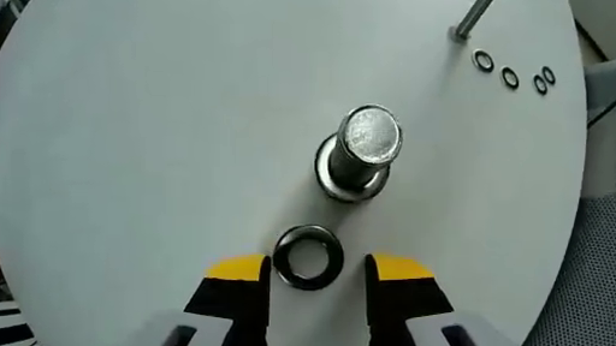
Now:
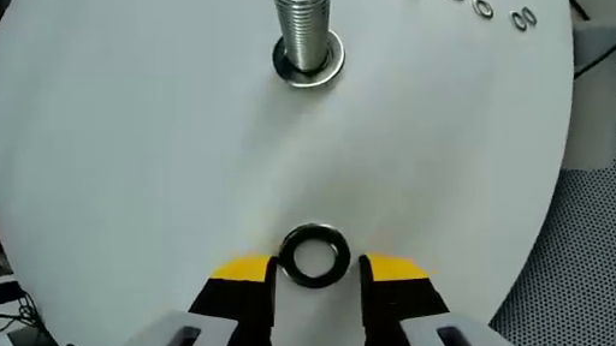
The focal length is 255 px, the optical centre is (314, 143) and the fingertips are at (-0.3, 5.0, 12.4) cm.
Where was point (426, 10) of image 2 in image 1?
[458, 88]
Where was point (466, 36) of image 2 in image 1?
[494, 107]
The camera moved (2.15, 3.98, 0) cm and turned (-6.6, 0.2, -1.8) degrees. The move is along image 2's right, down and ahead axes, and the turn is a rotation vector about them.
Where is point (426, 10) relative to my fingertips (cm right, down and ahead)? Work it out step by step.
Same point in image 1: (458, 88)
Lens distortion: too large to triangulate
Depth ≈ 14.4 cm
Right of the camera ≈ 7.6 cm
Down from the camera ≈ -9.1 cm
From the fingertips = (right, down, depth) - fingertips = (7.6, -9.1, 14.4) - (-0.3, 5.0, 12.4) = (7.9, -14.1, 2.0) cm
Between the fingers? no
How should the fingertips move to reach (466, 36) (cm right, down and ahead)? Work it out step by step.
Same point in image 1: (494, 107)
Lens distortion: too large to triangulate
Depth ≈ 14.2 cm
Right of the camera ≈ 10.4 cm
Down from the camera ≈ -7.4 cm
From the fingertips = (right, down, depth) - fingertips = (10.4, -7.4, 14.2) - (-0.3, 5.0, 12.4) = (10.7, -12.4, 1.8) cm
Between the fingers? no
